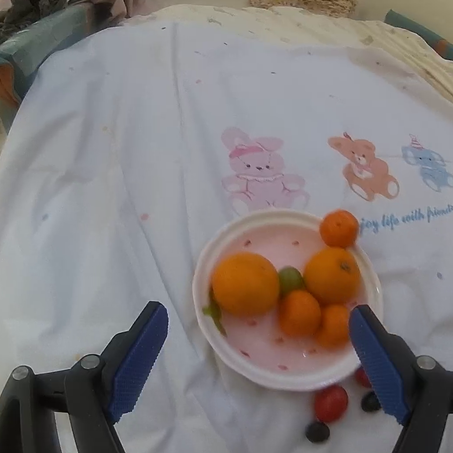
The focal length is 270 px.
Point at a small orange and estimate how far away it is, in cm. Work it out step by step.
Position in the image: (298, 311)
Edges: (278, 313), (321, 313)
Apparent span = 321 − 278 = 43 px
True span ≈ 4.0 cm
Depth = focal length × true span / apparent span = 270 × 4.0 / 43 = 25.1 cm
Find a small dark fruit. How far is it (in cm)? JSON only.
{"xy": [318, 432], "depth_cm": 19.5}
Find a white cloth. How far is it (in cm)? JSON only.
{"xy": [107, 199], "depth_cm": 28.6}
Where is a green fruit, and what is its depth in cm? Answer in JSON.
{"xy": [291, 279], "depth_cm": 26.8}
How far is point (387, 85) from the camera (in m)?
0.603
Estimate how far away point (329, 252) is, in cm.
26.5
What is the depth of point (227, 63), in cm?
50.4
